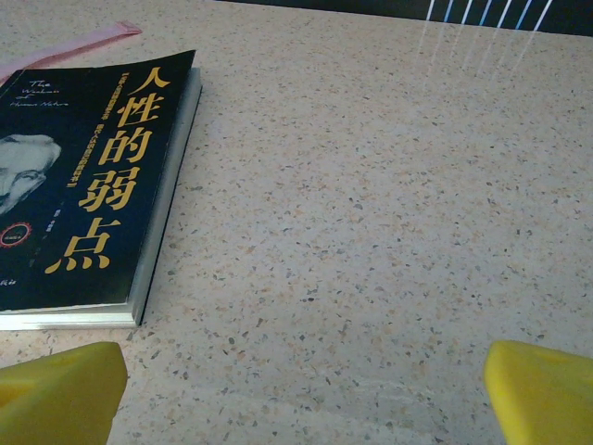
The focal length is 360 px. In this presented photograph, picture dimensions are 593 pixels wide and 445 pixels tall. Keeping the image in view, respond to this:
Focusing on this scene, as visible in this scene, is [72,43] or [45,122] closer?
[45,122]

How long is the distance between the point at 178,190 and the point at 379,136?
14.6cm

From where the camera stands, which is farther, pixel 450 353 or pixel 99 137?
pixel 99 137

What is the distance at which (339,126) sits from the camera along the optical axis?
270mm

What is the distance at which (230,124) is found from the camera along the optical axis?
26.9cm

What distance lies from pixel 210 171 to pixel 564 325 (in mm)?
216

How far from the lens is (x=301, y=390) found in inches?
6.17

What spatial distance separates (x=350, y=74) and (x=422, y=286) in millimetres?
207

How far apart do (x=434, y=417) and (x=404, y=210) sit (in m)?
0.11

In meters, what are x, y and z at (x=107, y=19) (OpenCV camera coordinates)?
(-0.198, -0.215, 0.373)

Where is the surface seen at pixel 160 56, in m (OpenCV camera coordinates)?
(-0.125, -0.155, 0.328)

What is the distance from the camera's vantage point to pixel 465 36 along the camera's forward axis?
36.5 centimetres

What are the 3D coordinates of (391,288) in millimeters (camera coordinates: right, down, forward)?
(48, 32, 188)

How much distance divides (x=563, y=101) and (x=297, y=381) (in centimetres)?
31.2

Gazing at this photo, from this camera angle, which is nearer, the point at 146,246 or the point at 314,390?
the point at 314,390

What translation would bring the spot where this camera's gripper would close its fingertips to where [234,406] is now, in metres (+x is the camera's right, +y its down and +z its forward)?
(-0.028, 0.042, 0.059)

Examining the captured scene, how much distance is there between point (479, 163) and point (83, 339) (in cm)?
25.8

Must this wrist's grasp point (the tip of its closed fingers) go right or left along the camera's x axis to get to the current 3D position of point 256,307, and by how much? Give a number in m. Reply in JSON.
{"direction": "left", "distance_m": 0.022}

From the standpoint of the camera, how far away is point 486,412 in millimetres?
153

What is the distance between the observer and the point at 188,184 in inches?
9.08

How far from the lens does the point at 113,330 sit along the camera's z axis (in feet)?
0.56

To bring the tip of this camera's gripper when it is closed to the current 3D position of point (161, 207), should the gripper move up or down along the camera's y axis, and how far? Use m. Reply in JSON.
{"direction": "up", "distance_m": 0.045}

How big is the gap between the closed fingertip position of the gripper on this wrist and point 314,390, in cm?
7.4

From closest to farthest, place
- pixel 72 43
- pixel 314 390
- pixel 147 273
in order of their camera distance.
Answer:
pixel 314 390
pixel 147 273
pixel 72 43

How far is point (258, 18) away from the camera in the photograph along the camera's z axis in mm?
381

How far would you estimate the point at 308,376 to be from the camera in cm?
16.0

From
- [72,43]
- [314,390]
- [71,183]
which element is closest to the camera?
[314,390]
